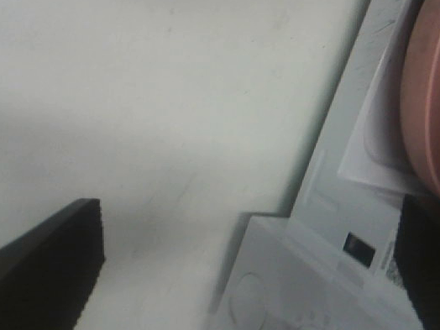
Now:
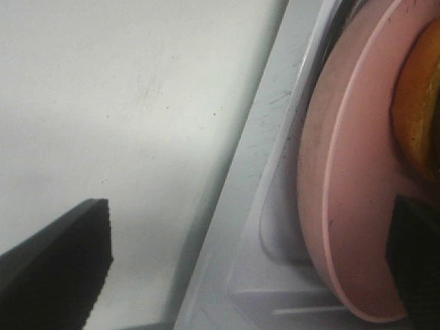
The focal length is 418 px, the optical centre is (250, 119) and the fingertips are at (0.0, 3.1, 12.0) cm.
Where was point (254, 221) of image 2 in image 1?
[361, 124]
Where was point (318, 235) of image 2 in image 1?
[419, 126]
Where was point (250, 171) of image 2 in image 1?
[358, 86]
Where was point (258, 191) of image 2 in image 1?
[365, 100]
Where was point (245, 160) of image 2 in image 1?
[352, 79]
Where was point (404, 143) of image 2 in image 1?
out of view
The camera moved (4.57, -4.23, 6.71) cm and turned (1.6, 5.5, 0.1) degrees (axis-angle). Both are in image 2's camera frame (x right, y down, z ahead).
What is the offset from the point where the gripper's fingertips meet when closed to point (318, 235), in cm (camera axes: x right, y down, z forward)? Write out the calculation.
Match in image 1: (419, 126)
Lens distortion: small
Without the rotation = (419, 126) rotated by (-1.6, -5.5, -0.1) degrees = (374, 137)
Disparity in y = 137 - 235 = -98 px
Pixels from centre = 137 - 119 = 18 px
Depth = (focal length * move down - pixels from centre * move ahead) / disparity = (418 * (-4.23) - 18 * 6.71) / (-98) = (-1768.14 - 120.78) / (-98) = -1888.92 / (-98) = 19.3 cm
Right of the camera = (x - centre x) * depth / focal length = (318 - 250) * 19.3 / 418 = 3.1 cm
Down from the camera = (y - centre y) * depth / focal length = (235 - 119) * 19.3 / 418 = 5.4 cm
Offset = (right, down, depth) - fingertips = (3.1, 5.4, 19.3) - (0.0, 3.1, 12.0) = (3.1, 2.3, 7.3) cm
Is that point where the fingertips would close? no
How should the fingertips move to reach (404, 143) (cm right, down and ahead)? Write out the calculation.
Match in image 1: out of view, so can't triangulate
Depth by eye ~ 24.6 cm
Right of the camera = (x - centre x) * depth / focal length = (404 - 250) * 24.6 / 418 = 9.1 cm
Down from the camera = (y - centre y) * depth / focal length = (143 - 119) * 24.6 / 418 = 1.4 cm
Offset = (right, down, depth) - fingertips = (9.1, 1.4, 24.6) - (0.0, 3.1, 12.0) = (9.1, -1.7, 12.6) cm
Is that point where the fingertips would close? no
